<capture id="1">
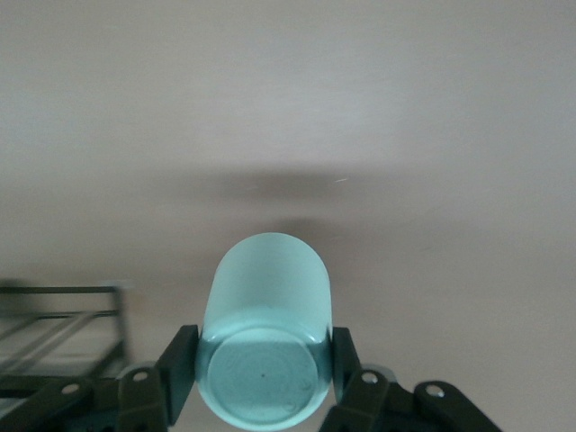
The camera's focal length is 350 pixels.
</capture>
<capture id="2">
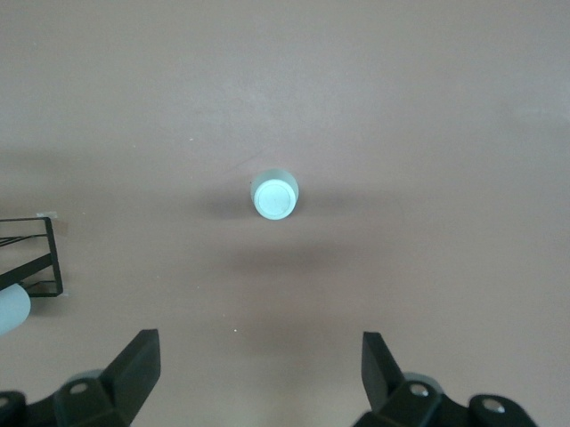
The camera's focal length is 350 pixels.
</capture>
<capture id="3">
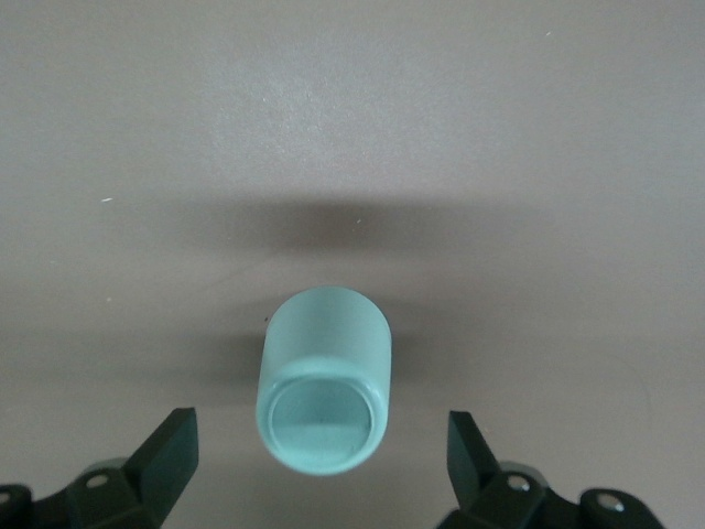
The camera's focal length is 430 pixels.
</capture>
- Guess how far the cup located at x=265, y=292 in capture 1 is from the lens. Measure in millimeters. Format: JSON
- {"value_mm": 147}
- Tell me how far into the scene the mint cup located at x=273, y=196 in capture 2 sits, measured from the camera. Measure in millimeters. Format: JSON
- {"value_mm": 465}
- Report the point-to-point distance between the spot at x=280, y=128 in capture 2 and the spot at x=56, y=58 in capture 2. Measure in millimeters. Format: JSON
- {"value_mm": 340}
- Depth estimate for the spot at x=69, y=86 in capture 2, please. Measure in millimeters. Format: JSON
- {"value_mm": 505}
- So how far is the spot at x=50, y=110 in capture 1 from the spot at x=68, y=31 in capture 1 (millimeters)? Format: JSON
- {"value_mm": 75}
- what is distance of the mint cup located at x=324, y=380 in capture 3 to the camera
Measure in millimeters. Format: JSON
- {"value_mm": 176}
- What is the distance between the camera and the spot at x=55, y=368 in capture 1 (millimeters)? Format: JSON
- {"value_mm": 386}
